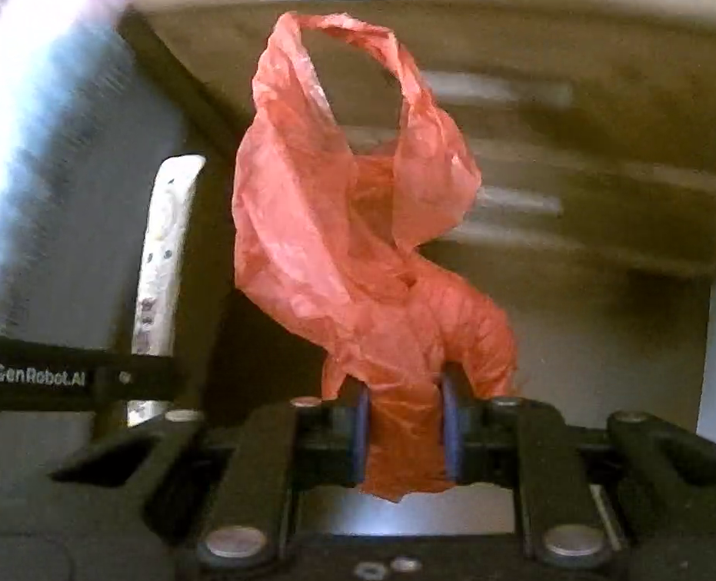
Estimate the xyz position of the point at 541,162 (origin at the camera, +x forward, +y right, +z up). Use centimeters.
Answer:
(38.3, 13.3, 9.3)

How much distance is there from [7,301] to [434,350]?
282 millimetres

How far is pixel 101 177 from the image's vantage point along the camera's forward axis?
35.8 cm

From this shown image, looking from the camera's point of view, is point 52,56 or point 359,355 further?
point 52,56

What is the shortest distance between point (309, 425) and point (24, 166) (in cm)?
28.7

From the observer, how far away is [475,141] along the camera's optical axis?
1.241 ft

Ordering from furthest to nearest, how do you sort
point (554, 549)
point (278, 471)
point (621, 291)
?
point (621, 291) → point (278, 471) → point (554, 549)

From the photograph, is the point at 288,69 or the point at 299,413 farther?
the point at 288,69

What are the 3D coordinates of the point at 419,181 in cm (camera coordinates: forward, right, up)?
(14.9, 1.7, 2.9)

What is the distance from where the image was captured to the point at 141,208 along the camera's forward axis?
16.31 inches

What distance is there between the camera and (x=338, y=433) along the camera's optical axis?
9.7 centimetres

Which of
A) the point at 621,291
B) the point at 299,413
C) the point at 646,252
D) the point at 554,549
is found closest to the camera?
the point at 554,549

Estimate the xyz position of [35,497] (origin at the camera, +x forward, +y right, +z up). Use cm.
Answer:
(6.1, -4.3, -2.8)

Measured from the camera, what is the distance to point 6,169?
0.277 meters

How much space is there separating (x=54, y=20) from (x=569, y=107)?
1.105ft

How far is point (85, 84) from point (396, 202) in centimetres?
27.6

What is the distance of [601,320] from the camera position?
605 millimetres

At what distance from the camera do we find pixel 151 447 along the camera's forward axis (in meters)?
0.082

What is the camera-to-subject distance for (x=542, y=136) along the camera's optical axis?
0.351m

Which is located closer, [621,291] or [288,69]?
[288,69]

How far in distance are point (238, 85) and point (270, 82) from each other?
261mm

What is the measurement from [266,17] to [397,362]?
25.3cm

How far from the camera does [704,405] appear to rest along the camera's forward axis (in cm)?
53.9
